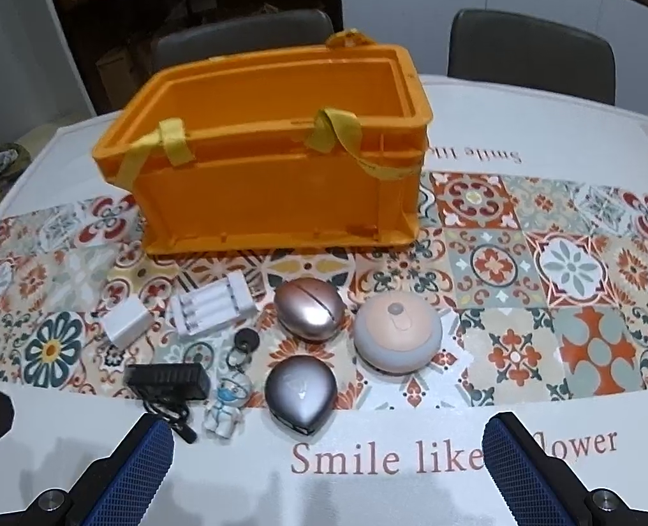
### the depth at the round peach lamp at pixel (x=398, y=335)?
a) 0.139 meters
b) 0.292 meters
b

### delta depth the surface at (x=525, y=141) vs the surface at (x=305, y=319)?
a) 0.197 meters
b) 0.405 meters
a

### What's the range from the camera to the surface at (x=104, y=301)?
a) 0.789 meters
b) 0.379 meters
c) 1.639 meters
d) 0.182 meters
b

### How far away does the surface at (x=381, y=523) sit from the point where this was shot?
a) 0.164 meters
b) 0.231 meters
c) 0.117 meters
b

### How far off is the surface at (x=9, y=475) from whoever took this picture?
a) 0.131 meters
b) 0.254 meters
b

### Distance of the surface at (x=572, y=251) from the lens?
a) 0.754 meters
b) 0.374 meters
b

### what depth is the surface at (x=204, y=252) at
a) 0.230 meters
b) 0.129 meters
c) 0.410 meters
c

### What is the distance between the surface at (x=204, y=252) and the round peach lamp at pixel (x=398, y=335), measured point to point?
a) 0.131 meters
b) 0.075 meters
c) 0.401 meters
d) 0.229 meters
d

